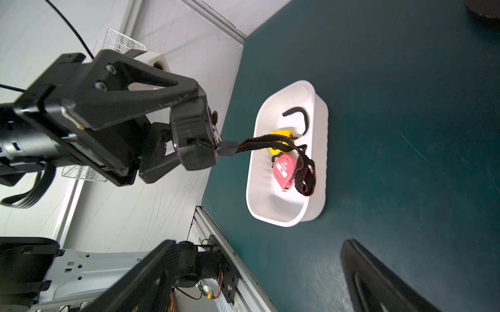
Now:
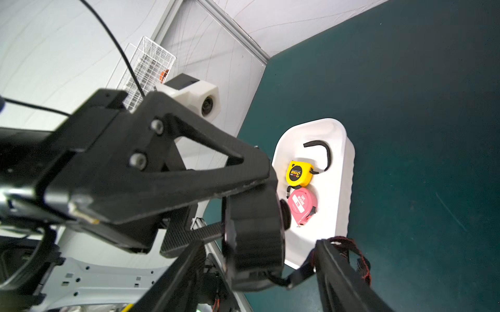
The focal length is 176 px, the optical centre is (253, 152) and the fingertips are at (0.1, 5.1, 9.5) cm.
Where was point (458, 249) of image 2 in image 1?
[419, 178]
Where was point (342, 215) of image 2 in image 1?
[318, 170]
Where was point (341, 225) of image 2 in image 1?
[319, 179]
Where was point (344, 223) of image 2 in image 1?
[322, 178]
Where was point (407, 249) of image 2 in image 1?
[378, 188]
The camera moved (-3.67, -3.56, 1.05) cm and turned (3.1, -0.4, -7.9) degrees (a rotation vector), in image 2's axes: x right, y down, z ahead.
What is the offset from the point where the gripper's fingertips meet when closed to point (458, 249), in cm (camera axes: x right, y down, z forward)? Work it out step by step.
Match in image 1: (419, 178)
Lens distortion: small
With the camera's turn undone = (419, 178) rotated by (-3.1, 0.4, 7.9) degrees = (418, 211)
Shift in x = 418 − 458 = -40 px
Pixels from centre = 418 − 253 = 165 px
Depth = (focal length × move right − pixels from centre × move ahead) / shift = (176 × (-3.67) − 165 × 1.05) / (-40) = (-645.92 − 173.25) / (-40) = -819.17 / (-40) = 20.5 cm
Right of the camera ≈ 24.0 cm
Down from the camera ≈ 10.7 cm
From the fingertips = (right, down, depth) − fingertips = (24.0, 10.7, 20.5) − (0.1, 5.1, 9.5) = (23.9, 5.6, 11.0) cm
Would the fingertips close on that exact spot? no
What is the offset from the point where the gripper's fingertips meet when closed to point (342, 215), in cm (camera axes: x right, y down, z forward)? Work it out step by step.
Match in image 1: (318, 170)
Lens distortion: small
With the camera's turn undone = (318, 170) rotated by (-3.1, 0.4, 7.9) degrees = (316, 189)
Shift in x = 316 − 342 = -26 px
Pixels from centre = 316 − 253 = 63 px
Depth = (focal length × move right − pixels from centre × move ahead) / shift = (176 × (-3.67) − 63 × 1.05) / (-26) = (-645.92 − 66.15) / (-26) = -712.07 / (-26) = 27.4 cm
Right of the camera ≈ 13.7 cm
Down from the camera ≈ 9.2 cm
From the fingertips = (right, down, depth) − fingertips = (13.7, 9.2, 27.4) − (0.1, 5.1, 9.5) = (13.6, 4.1, 17.9) cm
Would the fingertips close on that exact spot? no
